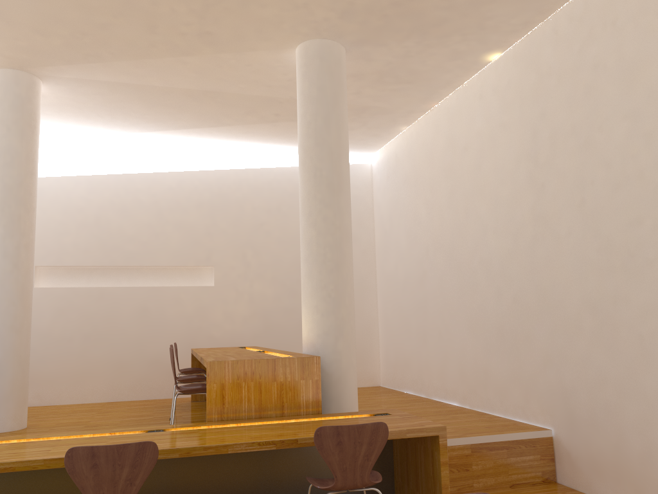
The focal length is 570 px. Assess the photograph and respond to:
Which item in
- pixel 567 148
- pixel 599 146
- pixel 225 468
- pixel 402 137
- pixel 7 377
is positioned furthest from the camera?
pixel 402 137

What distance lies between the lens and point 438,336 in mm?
6096

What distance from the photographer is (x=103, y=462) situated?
2.48 meters

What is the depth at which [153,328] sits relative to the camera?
23.3ft

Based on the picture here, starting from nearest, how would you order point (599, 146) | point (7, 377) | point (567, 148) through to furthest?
point (599, 146) → point (567, 148) → point (7, 377)

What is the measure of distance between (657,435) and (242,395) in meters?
2.52

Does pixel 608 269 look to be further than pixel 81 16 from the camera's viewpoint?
No

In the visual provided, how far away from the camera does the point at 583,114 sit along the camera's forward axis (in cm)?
397

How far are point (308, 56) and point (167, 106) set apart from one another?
216 centimetres

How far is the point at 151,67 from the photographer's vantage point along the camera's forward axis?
17.2 feet

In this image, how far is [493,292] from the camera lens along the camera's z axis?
505cm

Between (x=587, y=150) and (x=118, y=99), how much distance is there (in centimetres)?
457

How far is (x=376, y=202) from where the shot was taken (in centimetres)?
801

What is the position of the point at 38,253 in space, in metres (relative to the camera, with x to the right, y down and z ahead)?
(-3.50, 0.07, 6.87)

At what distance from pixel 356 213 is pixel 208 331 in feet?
8.48

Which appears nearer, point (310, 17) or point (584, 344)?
point (584, 344)

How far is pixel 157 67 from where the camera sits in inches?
206

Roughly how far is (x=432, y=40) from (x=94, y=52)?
115 inches

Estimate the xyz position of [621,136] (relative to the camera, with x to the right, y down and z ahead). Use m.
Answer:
(1.86, -0.70, 3.63)

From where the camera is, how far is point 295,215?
7784 mm

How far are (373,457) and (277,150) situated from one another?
560 centimetres

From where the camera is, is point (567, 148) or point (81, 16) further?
point (81, 16)

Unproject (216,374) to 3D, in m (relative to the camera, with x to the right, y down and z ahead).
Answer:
(-0.73, 0.83, 3.69)
